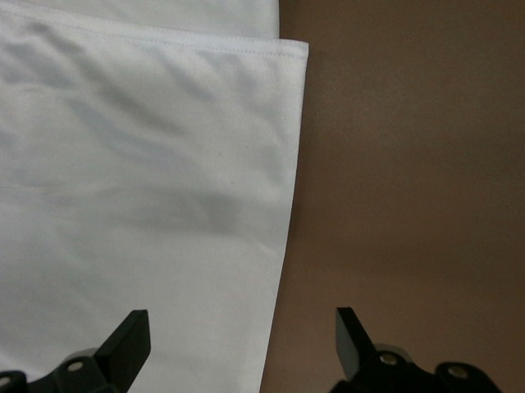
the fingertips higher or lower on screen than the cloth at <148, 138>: Lower.
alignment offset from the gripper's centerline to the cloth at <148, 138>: 8 cm to the left, 10 cm up.
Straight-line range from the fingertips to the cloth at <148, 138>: 15 cm.
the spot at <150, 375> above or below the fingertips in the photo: Below.
